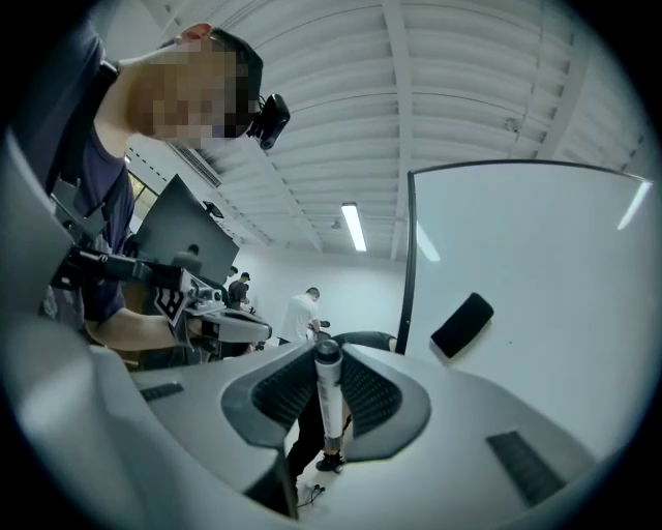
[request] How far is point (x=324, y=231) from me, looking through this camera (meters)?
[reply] About 3.44 m
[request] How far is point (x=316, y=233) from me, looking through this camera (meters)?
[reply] About 3.58 m
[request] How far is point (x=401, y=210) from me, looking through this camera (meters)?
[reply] About 2.04 m
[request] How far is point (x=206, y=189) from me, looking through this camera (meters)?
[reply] About 2.22 m
